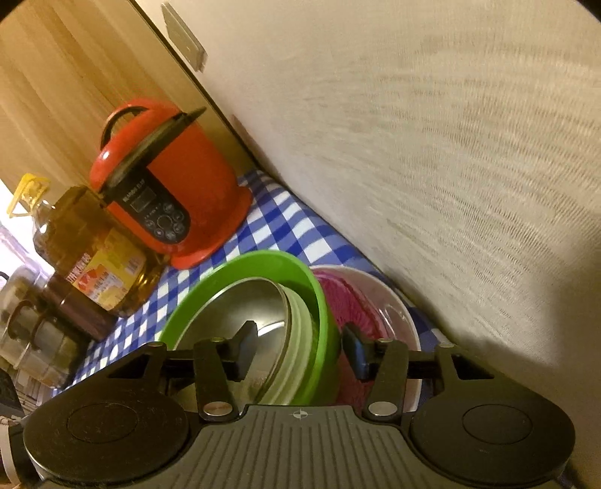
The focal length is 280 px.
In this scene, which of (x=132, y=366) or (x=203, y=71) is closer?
(x=132, y=366)

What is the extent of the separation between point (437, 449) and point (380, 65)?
101 millimetres

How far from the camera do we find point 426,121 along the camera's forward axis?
0.071 meters

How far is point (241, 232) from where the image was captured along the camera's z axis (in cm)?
44.8

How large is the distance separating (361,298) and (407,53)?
5.81 inches

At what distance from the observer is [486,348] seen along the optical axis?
0.440 feet

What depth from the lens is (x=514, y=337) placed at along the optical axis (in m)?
0.097

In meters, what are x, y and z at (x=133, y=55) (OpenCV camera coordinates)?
(-0.349, -0.431, 0.394)

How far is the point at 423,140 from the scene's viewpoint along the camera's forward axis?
0.261 ft

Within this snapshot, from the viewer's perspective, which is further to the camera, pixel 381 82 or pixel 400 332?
pixel 400 332

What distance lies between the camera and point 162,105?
0.354 meters

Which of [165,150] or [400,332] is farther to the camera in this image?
[165,150]

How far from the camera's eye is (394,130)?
0.297 ft

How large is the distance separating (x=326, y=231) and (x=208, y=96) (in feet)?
1.417

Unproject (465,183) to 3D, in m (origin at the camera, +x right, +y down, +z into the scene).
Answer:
(0.053, -0.024, 0.075)

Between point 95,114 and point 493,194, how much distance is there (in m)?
0.678

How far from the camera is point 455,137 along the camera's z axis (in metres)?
0.065

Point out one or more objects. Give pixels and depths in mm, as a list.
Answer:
- oil bottle [86, 256]: 401 mm
- steel bowl [240, 305]: 174 mm
- green bowl [263, 263]: 171 mm
